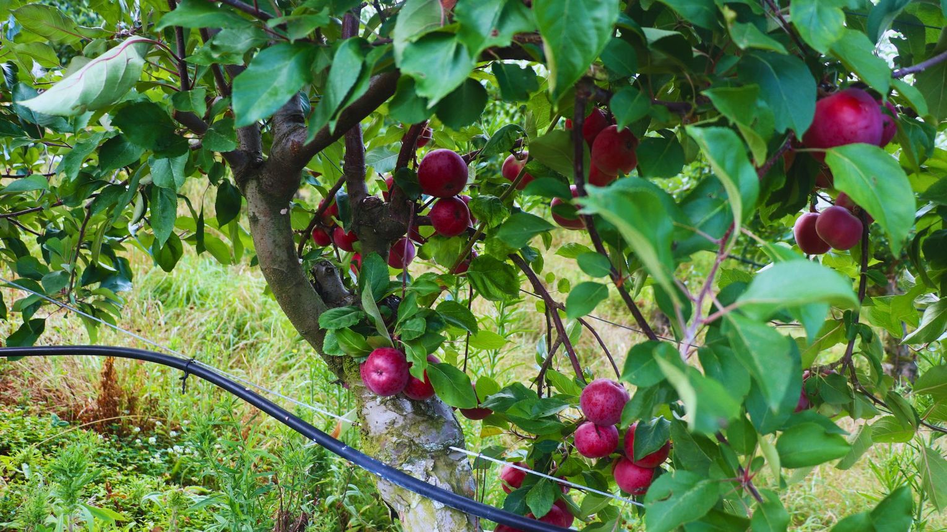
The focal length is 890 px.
the apple cluster @ (834, 133) size along longest axis: 12.8 cm
depth to the apple cluster @ (834, 133): 65.5 cm
the ripe red apple @ (845, 121) camera depth: 65.2 cm
longest side of the ripe red apple @ (845, 121): 6.1 cm
the ripe red apple @ (845, 121) → the apple cluster @ (834, 133) length: 1.2 cm
